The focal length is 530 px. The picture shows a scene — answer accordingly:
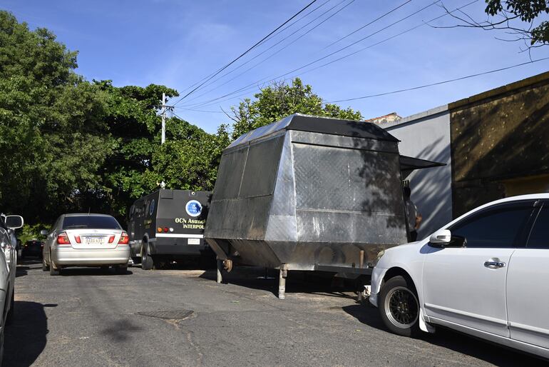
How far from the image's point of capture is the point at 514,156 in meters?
10.7

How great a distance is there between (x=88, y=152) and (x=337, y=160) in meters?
17.6

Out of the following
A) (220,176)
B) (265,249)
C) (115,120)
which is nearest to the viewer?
(265,249)

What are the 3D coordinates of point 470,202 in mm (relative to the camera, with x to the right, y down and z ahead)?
(4375, 421, 11844)

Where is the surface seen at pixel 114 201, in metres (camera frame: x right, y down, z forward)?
(-9.62, 1.09, 31.97)

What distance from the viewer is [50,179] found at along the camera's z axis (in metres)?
21.9

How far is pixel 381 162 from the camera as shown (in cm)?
984

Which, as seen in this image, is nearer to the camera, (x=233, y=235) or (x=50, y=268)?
(x=233, y=235)

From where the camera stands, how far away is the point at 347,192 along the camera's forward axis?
31.3 ft

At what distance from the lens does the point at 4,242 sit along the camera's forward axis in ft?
17.2

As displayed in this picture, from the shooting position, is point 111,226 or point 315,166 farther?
point 111,226

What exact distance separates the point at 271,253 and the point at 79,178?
17358mm

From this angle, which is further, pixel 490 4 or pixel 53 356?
pixel 490 4

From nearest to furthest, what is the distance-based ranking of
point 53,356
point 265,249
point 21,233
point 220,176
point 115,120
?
point 53,356 < point 265,249 < point 220,176 < point 115,120 < point 21,233

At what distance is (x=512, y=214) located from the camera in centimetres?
520

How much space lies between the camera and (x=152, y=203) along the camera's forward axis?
17219 mm

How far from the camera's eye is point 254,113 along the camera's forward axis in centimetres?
1598

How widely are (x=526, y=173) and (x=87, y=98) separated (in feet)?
65.2

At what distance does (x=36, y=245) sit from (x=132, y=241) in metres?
15.3

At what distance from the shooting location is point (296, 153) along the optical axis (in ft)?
30.6

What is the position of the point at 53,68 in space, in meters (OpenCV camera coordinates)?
(-10.13, -5.24, 24.33)

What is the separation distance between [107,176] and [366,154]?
23.1 meters

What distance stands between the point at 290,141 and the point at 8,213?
24039 millimetres
